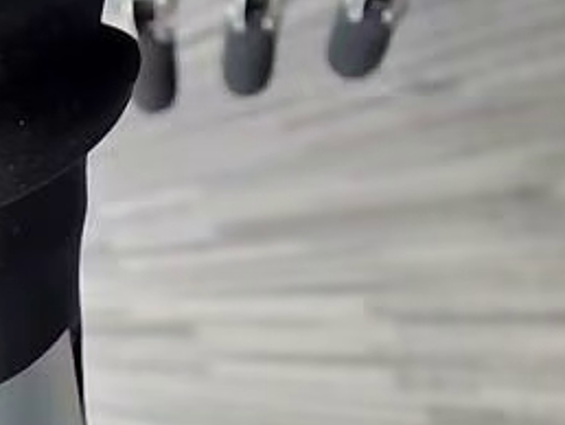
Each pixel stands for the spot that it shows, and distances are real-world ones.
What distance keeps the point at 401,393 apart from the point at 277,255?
0.747ft

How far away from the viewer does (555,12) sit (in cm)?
56.8

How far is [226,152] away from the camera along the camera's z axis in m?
0.83

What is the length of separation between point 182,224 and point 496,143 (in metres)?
0.46

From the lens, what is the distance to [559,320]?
70.7 centimetres

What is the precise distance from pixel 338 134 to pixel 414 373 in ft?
1.03

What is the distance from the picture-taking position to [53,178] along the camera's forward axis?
0.200 ft

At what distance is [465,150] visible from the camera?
2.183 feet

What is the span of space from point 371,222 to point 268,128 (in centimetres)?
15.9

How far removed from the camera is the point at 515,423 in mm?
802

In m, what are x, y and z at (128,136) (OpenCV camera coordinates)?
(-0.219, -0.107, 0.920)

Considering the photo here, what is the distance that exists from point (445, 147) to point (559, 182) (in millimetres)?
104

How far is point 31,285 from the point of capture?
65mm

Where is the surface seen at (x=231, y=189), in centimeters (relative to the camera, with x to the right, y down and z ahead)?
(-6.7, -3.0, 85.8)

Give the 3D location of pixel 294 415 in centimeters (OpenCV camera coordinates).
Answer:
(1.5, 29.3, 100.4)

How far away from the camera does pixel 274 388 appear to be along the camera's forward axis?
1.00 meters

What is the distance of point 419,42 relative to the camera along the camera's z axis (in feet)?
2.08

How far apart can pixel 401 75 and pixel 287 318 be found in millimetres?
394
